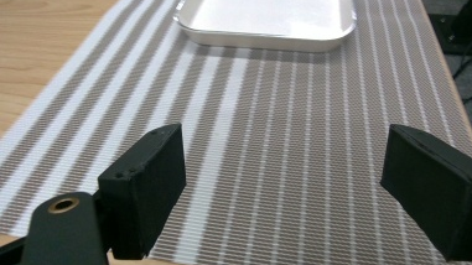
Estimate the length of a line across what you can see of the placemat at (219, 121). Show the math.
Physical size ~ 30.7 cm
Edge pixels: (17, 121), (467, 121)
Size in the image = 467 - 17 = 450 px
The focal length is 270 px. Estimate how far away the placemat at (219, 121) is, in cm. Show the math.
Distance = focal length * physical size / size in the image = 270 * 30.7 / 450 = 18.4 cm
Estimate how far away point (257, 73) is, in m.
0.208
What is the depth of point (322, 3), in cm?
26.4
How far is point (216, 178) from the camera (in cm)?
15.7
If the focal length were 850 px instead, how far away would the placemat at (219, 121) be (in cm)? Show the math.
Distance = focal length * physical size / size in the image = 850 * 30.7 / 450 = 58.0 cm
